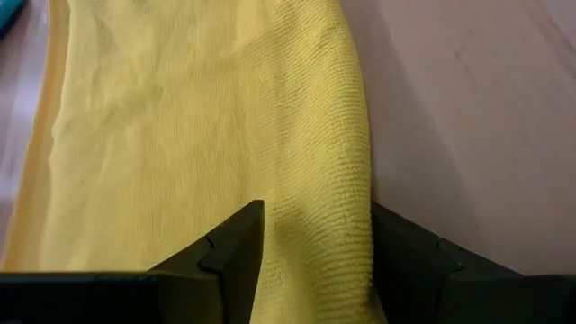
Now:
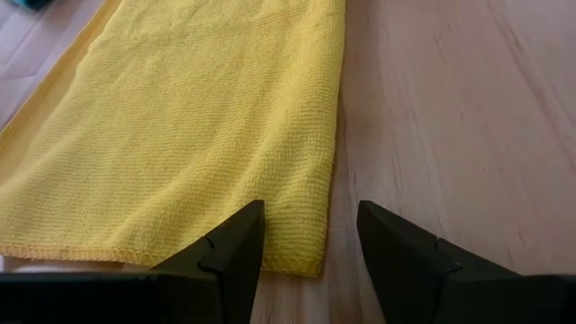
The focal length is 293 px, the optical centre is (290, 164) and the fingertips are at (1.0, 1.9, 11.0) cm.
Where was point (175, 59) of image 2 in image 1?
[159, 126]
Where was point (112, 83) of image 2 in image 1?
[98, 173]
